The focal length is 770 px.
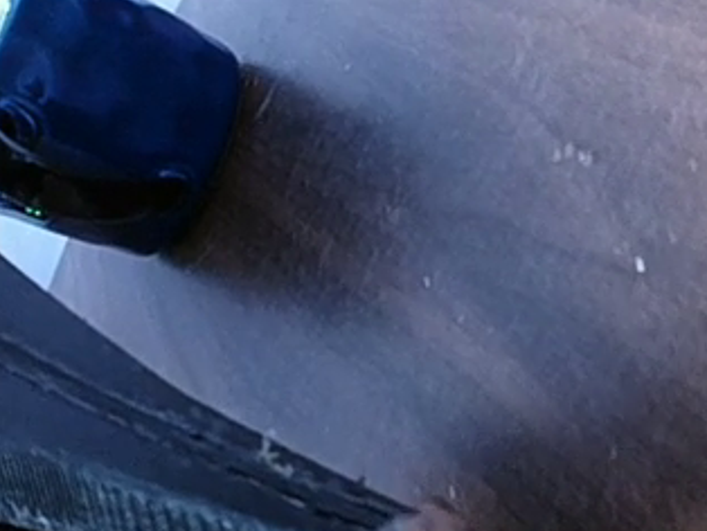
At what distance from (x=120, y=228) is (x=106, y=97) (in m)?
0.041

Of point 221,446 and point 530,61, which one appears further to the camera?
point 530,61

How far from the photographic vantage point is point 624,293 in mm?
107

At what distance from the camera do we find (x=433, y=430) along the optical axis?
131 mm

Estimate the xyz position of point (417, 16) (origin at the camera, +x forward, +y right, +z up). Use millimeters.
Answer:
(183, 15, 62)

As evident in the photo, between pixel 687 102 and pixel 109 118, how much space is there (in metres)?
0.170

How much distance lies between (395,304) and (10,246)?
1.137ft

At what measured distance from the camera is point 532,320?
0.395 feet

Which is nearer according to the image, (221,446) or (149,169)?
(221,446)

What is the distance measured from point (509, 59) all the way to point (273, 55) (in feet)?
0.403

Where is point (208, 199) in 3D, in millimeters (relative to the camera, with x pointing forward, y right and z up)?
(253, -49, 22)

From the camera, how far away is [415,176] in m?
0.160

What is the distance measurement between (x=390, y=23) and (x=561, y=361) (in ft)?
0.372

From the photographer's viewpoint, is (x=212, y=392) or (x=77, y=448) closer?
(x=77, y=448)

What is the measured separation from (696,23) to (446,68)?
6.4 centimetres

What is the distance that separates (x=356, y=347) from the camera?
15.8 centimetres

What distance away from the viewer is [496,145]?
0.465 ft

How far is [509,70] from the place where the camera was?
0.479ft

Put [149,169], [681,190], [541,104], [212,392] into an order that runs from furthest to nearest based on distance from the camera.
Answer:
[149,169], [212,392], [541,104], [681,190]

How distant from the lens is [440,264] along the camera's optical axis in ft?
0.471

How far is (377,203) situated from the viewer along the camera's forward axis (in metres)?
0.168

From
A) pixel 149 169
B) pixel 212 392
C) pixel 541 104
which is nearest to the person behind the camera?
pixel 541 104

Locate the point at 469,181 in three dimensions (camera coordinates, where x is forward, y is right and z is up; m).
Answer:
(0.145, 0.022, 0.016)
